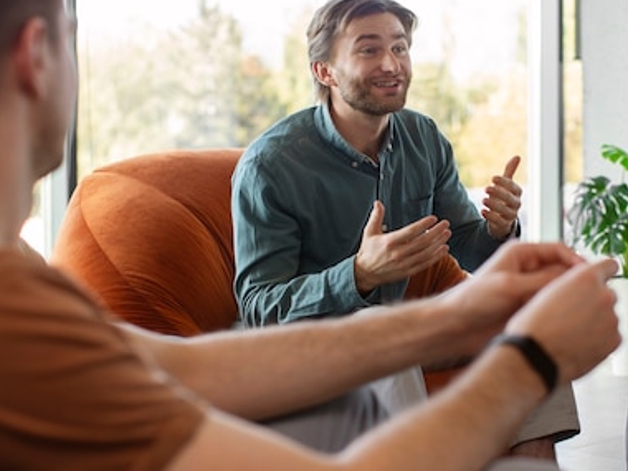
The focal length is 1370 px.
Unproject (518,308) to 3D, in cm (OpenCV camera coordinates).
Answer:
(25, 9, 169)

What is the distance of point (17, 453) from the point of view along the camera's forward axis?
1.10m

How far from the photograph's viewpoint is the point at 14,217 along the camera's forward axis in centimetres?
126

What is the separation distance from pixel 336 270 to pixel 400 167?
495 mm

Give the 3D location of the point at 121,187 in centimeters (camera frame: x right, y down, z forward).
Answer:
(-45, -11, 324)

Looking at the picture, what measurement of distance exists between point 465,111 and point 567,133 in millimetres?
558

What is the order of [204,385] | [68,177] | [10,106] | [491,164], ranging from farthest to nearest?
[491,164], [68,177], [204,385], [10,106]

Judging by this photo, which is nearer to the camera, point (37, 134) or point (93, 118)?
point (37, 134)

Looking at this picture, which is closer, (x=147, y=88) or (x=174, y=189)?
(x=174, y=189)

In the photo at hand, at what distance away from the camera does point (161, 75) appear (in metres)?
5.00

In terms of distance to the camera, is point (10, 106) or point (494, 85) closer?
point (10, 106)

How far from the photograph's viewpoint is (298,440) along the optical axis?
5.50 feet

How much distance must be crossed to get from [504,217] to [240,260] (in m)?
0.60

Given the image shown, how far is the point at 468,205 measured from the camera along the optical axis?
11.1 ft

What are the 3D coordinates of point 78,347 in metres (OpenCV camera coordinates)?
(-0.19, 0.09, 1.11)

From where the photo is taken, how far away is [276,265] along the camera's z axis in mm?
3003

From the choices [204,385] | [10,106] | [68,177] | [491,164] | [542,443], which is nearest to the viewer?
[10,106]

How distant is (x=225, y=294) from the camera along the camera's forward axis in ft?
10.6

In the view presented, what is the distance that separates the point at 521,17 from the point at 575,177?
80 cm

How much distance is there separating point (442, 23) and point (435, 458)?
4.99 m

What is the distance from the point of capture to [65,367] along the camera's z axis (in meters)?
1.10

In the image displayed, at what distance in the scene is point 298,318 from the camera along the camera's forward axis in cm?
292

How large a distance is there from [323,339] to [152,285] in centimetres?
145
